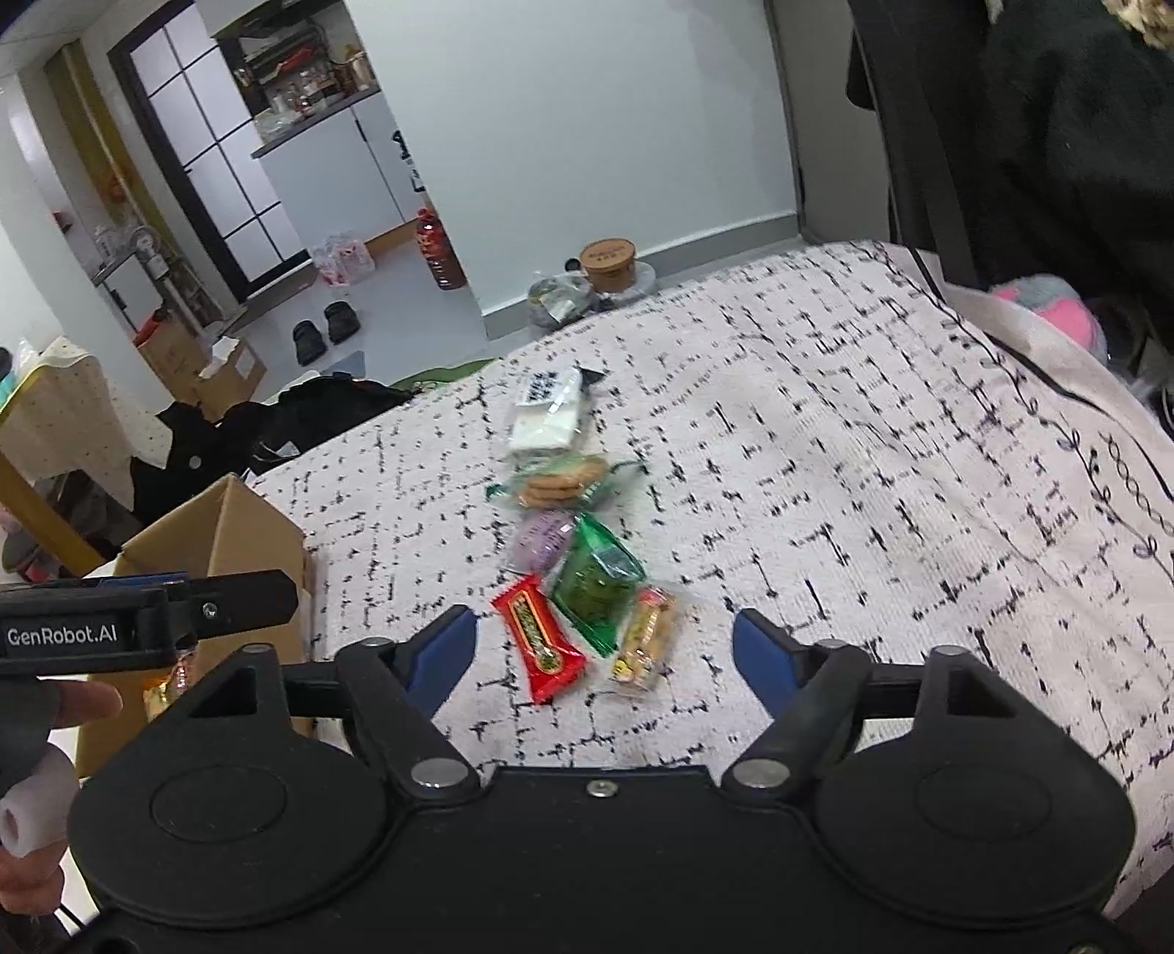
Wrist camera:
Camera distance of the box located at column 230, row 385, in cm? Leave out the unit.
Answer: 159.3
Tell me how far into the scene the green packet located at column 596, row 581 sits, measured from the camera. (in cm) Leave out the unit.
Answer: 26.0
how wide would u say the green packet located at column 596, row 581 is
(in cm) Leave out the unit.
Answer: 3.8
